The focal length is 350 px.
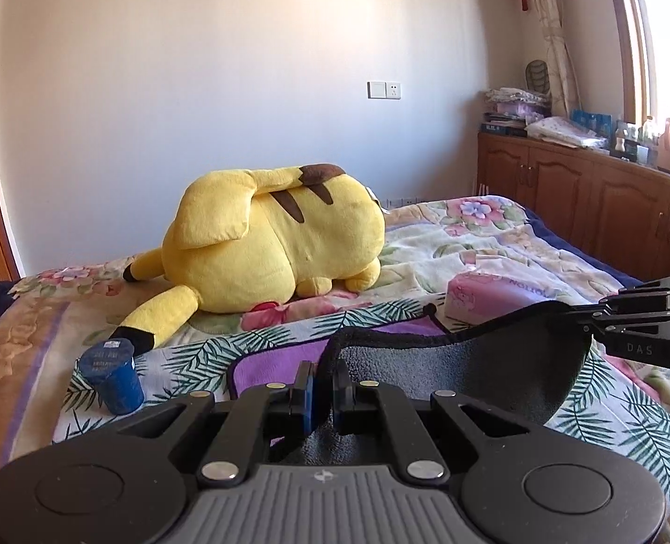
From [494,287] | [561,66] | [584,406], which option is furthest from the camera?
[561,66]

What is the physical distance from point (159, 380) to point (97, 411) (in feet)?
0.294

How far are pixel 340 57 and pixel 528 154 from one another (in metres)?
0.995

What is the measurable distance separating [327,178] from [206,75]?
1088 millimetres

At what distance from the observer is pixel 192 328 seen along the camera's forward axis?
0.488m

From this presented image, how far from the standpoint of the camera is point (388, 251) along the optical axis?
2.467 feet

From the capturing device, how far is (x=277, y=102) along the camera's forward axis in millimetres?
1397

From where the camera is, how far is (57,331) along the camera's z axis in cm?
44.7

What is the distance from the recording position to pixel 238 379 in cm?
37.2

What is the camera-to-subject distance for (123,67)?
3.595 ft

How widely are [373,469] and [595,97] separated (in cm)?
200.5

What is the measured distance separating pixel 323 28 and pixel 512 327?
5.202 ft

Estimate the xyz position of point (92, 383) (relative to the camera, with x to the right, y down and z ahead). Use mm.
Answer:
(-249, 112, 279)

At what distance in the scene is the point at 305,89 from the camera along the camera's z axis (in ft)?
4.626

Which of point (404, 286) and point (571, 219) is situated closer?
point (404, 286)

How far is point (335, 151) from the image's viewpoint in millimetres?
1571

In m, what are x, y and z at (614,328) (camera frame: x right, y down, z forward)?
(0.214, 0.040, 0.200)

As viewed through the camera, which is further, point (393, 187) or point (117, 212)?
point (393, 187)

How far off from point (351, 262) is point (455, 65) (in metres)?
1.574

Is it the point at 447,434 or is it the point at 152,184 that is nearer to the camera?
the point at 447,434

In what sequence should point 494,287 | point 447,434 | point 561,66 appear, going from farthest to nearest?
point 561,66
point 494,287
point 447,434

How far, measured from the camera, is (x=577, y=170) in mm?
1173

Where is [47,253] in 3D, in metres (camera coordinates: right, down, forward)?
(-1.410, -0.111, 1.276)
